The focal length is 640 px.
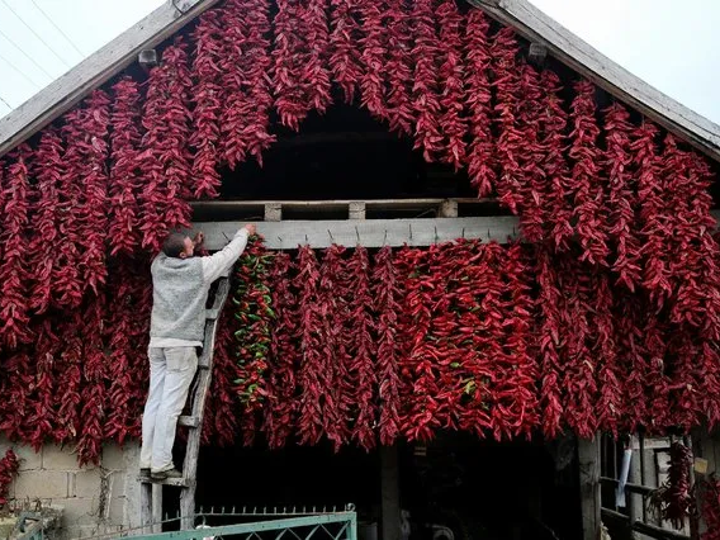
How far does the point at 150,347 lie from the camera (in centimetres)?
484

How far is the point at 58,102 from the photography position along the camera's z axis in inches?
199

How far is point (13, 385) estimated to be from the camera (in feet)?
16.7

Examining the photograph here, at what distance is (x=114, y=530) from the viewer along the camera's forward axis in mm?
5151

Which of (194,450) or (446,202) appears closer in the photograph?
(194,450)

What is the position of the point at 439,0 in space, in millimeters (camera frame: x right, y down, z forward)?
(658, -2240, 5353)

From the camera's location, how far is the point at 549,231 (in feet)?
16.7

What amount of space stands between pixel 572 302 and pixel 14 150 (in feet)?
15.3

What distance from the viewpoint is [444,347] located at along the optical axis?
202 inches

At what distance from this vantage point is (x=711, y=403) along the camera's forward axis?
506 centimetres

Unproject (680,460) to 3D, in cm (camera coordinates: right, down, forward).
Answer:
(334, 199, 677)

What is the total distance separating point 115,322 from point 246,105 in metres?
2.08

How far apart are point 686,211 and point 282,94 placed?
332cm

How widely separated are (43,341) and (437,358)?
10.4 feet

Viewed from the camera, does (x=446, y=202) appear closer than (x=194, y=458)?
No

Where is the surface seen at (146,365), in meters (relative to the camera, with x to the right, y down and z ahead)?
(-1.75, 0.78, 5.20)

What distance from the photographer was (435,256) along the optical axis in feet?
17.3

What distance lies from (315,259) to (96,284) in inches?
69.8

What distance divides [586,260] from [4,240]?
460 centimetres

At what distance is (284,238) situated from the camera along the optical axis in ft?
17.8
